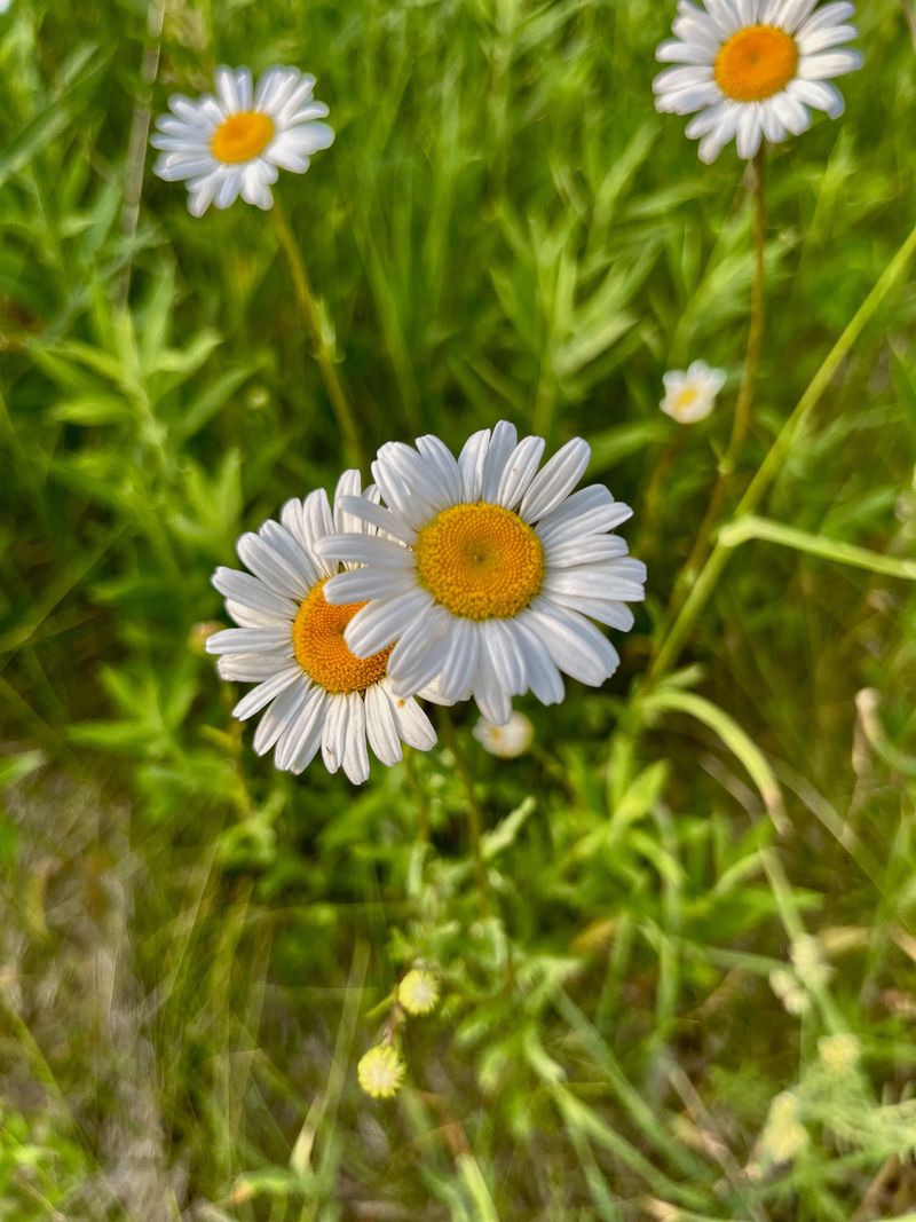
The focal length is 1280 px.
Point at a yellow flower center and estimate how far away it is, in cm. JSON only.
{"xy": [480, 561], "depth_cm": 19.7}
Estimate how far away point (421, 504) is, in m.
0.196
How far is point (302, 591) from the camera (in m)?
0.208
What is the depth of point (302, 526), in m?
0.207
